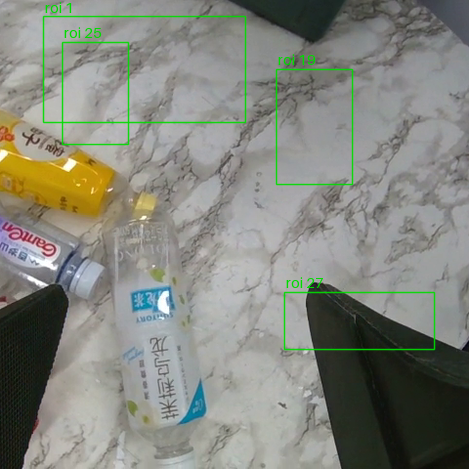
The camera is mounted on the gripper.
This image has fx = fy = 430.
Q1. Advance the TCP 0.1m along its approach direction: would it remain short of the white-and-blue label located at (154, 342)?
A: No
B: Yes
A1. A

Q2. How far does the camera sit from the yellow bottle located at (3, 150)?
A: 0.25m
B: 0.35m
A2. B

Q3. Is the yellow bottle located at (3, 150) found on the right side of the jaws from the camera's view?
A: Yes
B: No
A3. B

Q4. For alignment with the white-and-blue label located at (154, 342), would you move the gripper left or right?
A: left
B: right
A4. A

